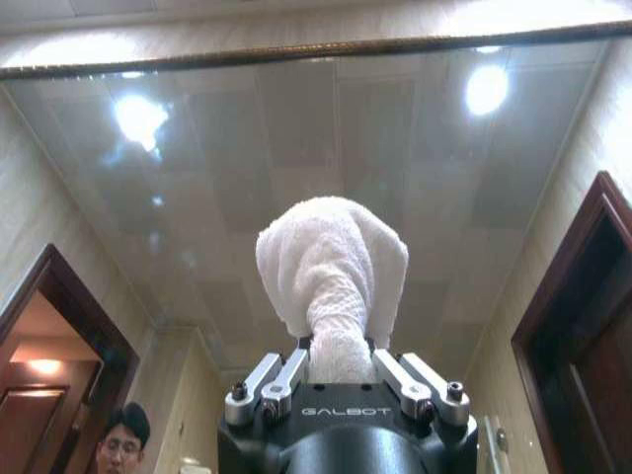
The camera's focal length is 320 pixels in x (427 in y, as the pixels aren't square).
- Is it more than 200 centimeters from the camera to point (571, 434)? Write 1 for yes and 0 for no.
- 0
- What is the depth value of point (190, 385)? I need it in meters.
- About 2.120 meters.
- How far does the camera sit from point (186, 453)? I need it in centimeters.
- 204.3 centimeters, roughly.
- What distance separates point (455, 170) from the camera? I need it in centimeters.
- I'd say 129.0 centimeters.
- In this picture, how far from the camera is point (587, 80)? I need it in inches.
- It's about 41.5 inches away.
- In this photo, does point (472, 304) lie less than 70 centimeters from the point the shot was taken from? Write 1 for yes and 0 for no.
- 0
